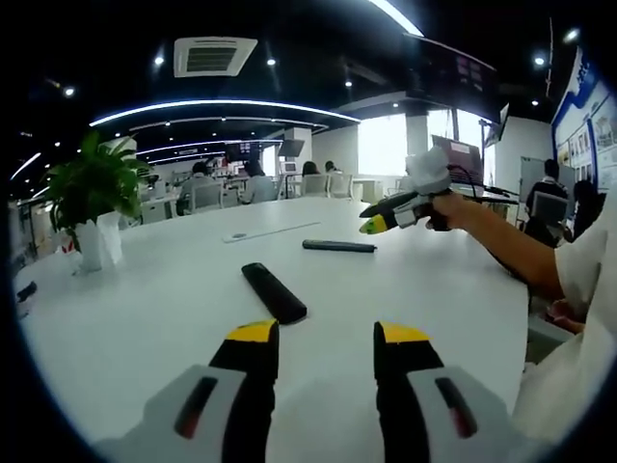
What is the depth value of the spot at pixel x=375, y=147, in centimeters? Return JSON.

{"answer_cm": 500}

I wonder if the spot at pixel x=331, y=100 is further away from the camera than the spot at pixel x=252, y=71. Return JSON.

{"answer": true}

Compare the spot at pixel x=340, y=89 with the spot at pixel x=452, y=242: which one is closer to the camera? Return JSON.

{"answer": "spot at pixel x=452, y=242"}

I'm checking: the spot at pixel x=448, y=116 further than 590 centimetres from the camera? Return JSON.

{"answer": false}

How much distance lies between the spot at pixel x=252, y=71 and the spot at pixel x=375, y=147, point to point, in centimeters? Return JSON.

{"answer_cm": 367}

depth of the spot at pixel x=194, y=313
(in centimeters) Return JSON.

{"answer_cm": 20}

